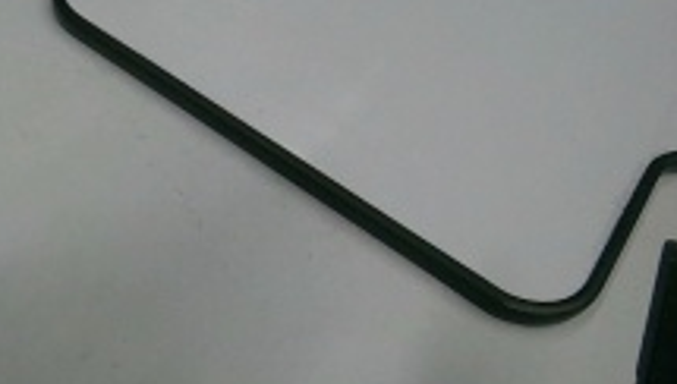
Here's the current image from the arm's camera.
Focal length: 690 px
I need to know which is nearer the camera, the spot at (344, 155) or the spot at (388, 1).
The spot at (344, 155)

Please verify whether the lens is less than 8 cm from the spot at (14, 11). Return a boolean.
False

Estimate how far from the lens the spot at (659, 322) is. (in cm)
8.9 cm

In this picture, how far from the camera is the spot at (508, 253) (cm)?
16.0 cm

